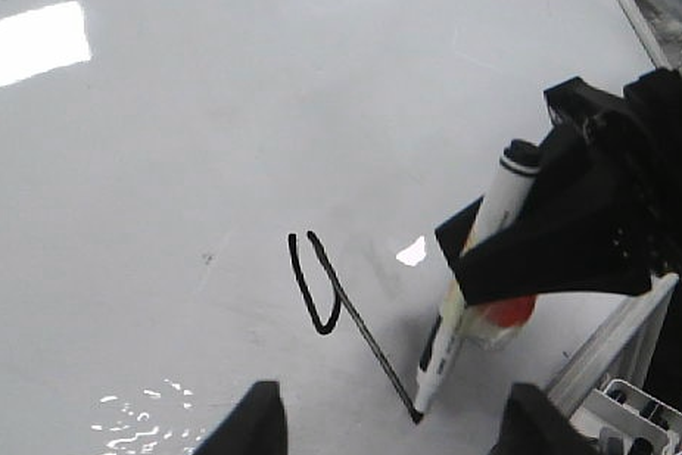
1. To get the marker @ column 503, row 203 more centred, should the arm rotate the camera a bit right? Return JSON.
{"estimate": "yes"}
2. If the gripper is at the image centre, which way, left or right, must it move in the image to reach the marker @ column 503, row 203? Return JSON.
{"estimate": "right"}
